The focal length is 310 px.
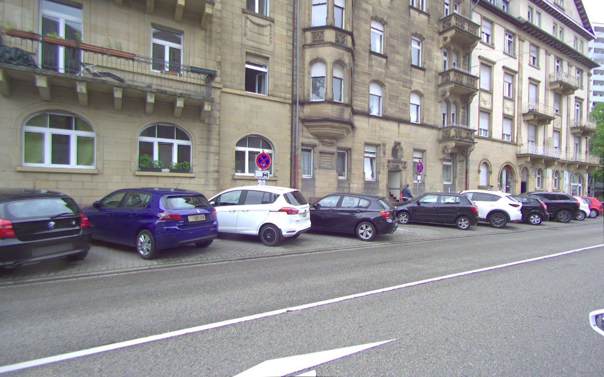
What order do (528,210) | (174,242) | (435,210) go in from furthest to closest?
(528,210), (435,210), (174,242)

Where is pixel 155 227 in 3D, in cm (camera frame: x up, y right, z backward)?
(-75, -312, -651)

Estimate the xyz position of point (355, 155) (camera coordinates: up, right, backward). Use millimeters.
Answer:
(1939, 2959, -17723)

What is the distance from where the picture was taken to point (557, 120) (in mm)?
31638

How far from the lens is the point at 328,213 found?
1025 cm

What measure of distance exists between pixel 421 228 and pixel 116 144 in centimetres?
1203

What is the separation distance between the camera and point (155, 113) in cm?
1195

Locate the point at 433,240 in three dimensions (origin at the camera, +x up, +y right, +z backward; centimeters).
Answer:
(-155, 415, -993)

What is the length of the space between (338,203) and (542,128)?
1178 inches

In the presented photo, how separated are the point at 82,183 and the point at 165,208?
21.0 feet

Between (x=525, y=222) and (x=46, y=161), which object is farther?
(x=525, y=222)

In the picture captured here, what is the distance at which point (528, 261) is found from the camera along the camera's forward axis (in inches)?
275

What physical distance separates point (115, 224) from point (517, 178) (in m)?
32.5

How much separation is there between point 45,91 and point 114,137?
2.28m

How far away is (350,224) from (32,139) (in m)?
11.1

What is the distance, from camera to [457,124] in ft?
68.9

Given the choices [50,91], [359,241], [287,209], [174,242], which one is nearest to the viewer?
[174,242]

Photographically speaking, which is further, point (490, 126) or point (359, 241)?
point (490, 126)

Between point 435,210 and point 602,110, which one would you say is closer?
point 435,210

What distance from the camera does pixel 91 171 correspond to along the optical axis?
431 inches

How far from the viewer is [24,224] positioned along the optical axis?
17.2 feet

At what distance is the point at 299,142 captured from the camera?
625 inches

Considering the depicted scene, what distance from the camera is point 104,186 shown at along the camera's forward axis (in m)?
11.2
